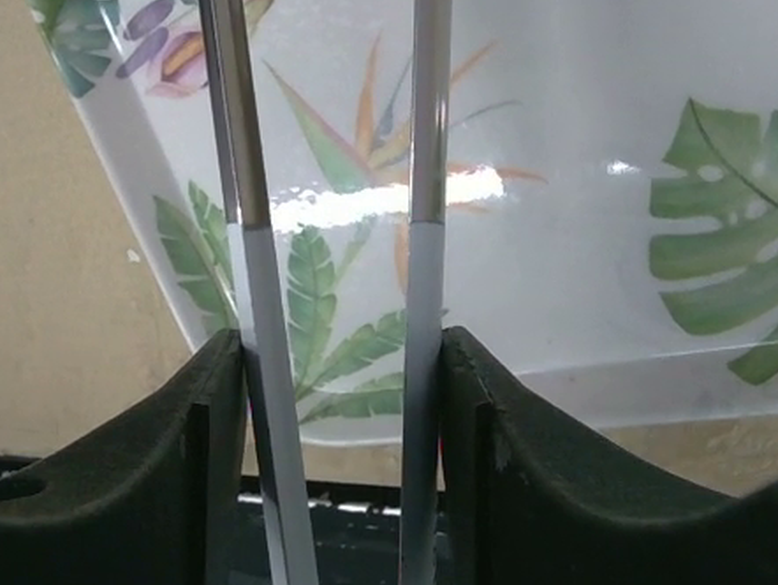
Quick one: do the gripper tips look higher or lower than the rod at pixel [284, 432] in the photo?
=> higher
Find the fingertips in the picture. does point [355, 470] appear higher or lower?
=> lower
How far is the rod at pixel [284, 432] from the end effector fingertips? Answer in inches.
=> 0.9 in
